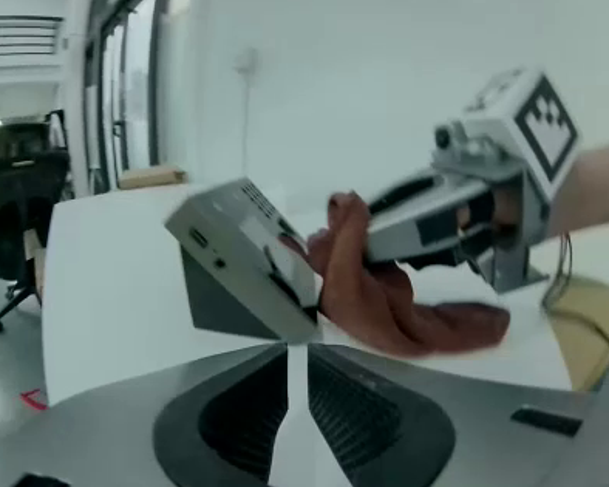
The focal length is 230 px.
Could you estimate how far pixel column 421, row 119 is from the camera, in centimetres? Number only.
51.3
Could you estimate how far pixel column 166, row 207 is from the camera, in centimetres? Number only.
58.5
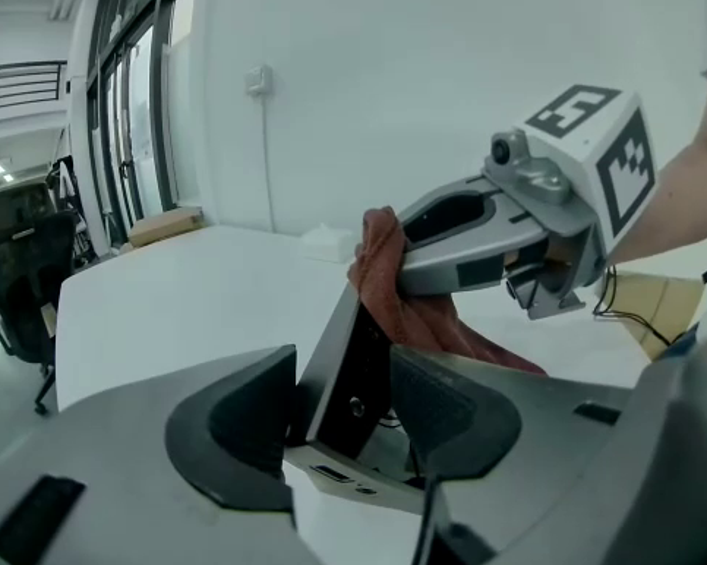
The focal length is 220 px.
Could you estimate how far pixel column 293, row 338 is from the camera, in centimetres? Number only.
28.2
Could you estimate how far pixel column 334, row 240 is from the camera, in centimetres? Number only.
44.3
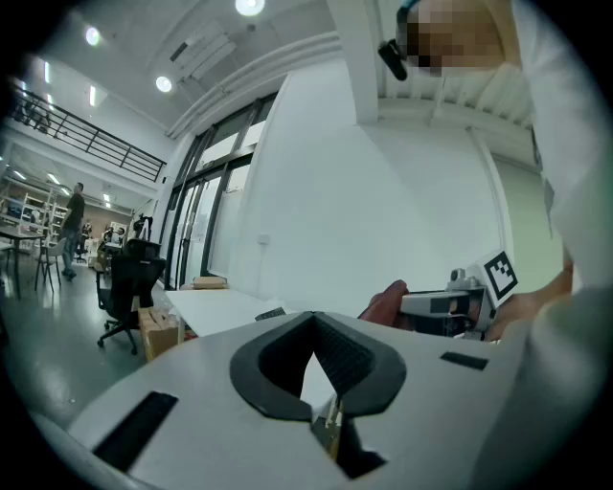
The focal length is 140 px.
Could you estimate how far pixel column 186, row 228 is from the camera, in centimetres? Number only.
228.3
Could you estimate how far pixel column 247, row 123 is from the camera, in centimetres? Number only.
232.5
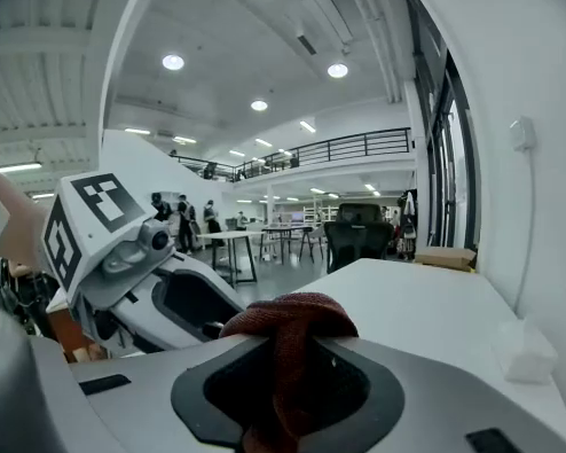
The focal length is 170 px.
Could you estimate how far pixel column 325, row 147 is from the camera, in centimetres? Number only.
558.7
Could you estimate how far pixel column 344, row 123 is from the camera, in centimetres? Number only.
502.6
